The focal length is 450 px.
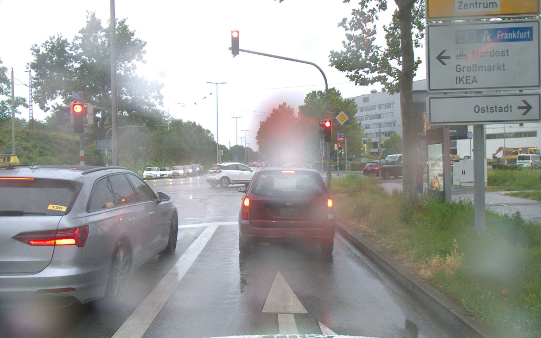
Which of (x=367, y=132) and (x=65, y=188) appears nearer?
(x=65, y=188)

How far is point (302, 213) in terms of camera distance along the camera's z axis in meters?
7.27

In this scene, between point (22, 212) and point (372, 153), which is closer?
point (22, 212)

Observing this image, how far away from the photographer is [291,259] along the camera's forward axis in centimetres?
722

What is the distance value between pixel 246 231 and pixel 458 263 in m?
3.15

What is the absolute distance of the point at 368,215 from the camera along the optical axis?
10638 millimetres

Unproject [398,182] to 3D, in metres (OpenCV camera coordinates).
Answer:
(2.22, 0.29, 8.22)

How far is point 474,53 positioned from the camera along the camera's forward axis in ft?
26.0

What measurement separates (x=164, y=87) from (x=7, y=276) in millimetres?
65960

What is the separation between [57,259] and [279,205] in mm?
3937

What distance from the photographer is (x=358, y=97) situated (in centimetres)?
837

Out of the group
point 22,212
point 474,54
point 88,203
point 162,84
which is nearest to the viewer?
point 22,212

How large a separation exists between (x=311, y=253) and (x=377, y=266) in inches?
61.6

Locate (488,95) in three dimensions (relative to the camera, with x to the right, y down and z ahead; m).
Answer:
(3.72, -1.17, 7.91)

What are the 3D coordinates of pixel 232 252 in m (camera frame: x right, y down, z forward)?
(-0.75, 1.45, 7.99)

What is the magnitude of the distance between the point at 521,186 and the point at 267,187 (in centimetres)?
1699

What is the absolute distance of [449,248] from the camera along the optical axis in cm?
712

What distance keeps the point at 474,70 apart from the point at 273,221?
170 inches

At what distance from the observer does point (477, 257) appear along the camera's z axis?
6.39m

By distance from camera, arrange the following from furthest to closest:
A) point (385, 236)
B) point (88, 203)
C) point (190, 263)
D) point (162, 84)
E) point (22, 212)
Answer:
point (162, 84), point (385, 236), point (190, 263), point (88, 203), point (22, 212)

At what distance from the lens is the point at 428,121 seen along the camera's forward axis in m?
8.15

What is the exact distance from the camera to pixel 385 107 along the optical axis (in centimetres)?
824
